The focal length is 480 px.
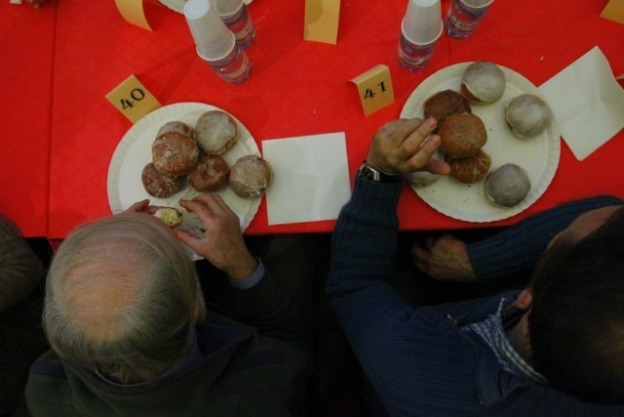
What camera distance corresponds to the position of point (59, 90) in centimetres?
111

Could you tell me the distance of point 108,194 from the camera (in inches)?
41.0

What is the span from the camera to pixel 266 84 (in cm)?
108

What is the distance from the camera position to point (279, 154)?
1040mm

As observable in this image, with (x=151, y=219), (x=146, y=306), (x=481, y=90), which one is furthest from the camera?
(x=481, y=90)

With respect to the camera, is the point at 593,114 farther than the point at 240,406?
Yes

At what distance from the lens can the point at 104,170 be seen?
3.50ft

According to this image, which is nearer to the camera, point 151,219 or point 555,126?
point 151,219

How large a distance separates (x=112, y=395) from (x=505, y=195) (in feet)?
2.55

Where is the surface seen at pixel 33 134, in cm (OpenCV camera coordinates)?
(-64, -17, 110)

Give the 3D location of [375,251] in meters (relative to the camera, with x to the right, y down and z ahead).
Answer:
(0.13, 0.09, 0.98)

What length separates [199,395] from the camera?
76 cm

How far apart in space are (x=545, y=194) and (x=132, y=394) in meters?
0.86

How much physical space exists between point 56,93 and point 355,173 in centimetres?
72

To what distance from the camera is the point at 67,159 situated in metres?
1.08

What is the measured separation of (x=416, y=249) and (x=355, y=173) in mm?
280

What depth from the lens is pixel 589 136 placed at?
100 cm

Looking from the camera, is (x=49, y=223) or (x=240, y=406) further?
(x=49, y=223)

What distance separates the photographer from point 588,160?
39.4 inches

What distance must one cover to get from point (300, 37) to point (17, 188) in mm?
725

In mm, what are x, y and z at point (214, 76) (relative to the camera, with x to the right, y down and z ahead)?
(-223, -299, 1090)

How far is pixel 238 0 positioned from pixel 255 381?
28.8 inches

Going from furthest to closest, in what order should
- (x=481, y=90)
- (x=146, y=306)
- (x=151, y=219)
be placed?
(x=481, y=90) → (x=151, y=219) → (x=146, y=306)
